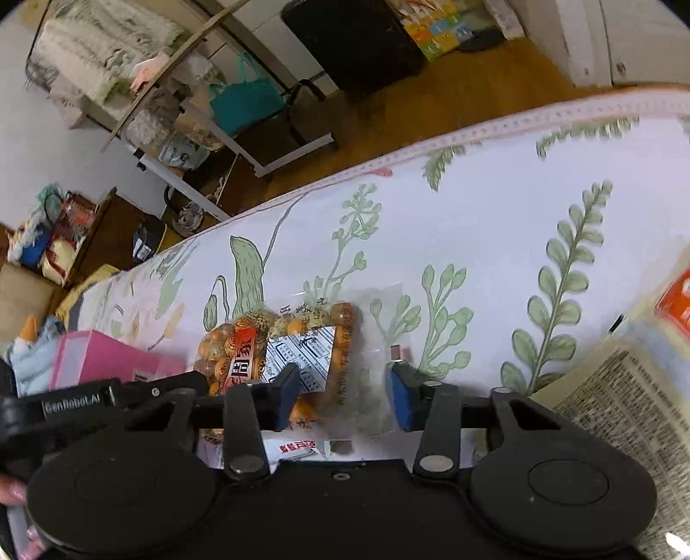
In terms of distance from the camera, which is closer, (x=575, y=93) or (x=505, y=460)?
(x=505, y=460)

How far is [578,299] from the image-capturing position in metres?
0.126

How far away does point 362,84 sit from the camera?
1.131m

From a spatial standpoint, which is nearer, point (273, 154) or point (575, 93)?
point (575, 93)

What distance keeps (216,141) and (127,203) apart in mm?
502

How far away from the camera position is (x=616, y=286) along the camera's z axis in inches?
4.55

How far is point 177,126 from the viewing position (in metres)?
1.200

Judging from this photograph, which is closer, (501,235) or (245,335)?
(501,235)

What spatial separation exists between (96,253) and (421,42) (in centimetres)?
159.3

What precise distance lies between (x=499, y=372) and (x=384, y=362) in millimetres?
63

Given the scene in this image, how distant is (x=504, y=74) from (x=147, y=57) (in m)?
1.413

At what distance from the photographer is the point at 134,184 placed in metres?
1.515

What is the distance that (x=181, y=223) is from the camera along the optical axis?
148.0 cm

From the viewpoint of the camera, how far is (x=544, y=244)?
14.7 centimetres

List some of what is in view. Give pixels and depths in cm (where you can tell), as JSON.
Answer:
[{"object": "orange label", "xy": [676, 300]}, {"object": "flat white packet", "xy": [298, 448], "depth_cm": 16.0}]

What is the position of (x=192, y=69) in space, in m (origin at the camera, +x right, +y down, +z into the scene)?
(-0.736, -1.146, 1.168)

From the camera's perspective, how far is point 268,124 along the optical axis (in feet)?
4.108

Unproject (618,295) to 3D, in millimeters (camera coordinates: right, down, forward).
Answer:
(133, -3, 113)
